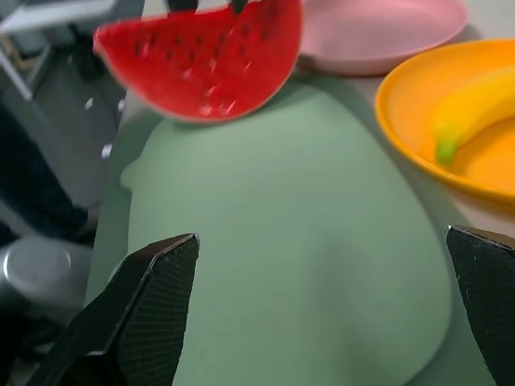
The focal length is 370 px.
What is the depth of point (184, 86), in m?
0.28
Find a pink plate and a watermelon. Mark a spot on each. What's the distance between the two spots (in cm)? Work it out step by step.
Pink plate: at (354, 37), depth ~ 38.8 cm
Watermelon: at (211, 65), depth ~ 28.0 cm
Gap across the image ~ 15.0 cm
Depth gap = 38.8 - 28.0 = 10.8 cm
Total distance = sqrt(gap across the image**2 + depth gap**2) = sqrt(15.0**2 + 10.8**2) = 18.5 cm
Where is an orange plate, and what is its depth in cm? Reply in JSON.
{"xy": [497, 173], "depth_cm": 22.4}
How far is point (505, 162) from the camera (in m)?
0.23
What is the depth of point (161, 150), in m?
0.29
